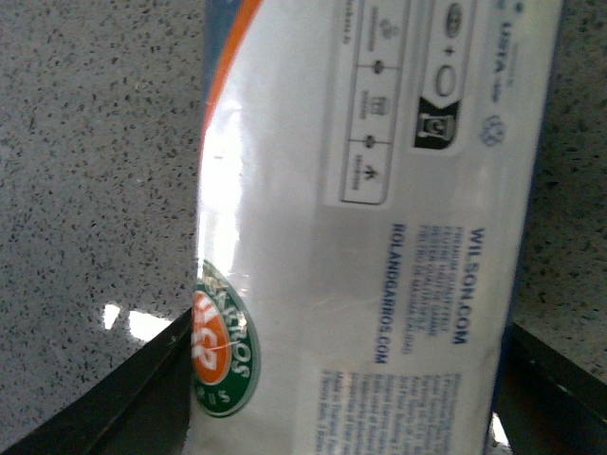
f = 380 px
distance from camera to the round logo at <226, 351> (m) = 0.073
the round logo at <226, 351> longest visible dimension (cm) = 2.6
